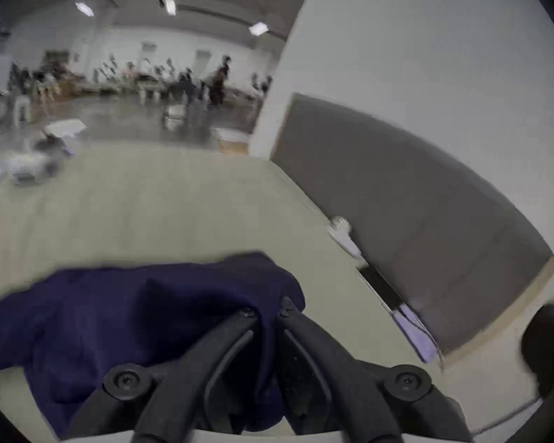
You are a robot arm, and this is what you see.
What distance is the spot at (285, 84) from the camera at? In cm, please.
Around 102.8 centimetres.

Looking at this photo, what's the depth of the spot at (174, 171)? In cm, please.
53.2 centimetres.

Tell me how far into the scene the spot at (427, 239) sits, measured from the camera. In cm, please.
The camera is 39.0 centimetres from the spot at (427, 239).

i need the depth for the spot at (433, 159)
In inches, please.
Its depth is about 14.6 inches.

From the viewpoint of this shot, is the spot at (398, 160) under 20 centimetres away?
No.

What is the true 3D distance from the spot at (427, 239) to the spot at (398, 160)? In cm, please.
~21.8 centimetres

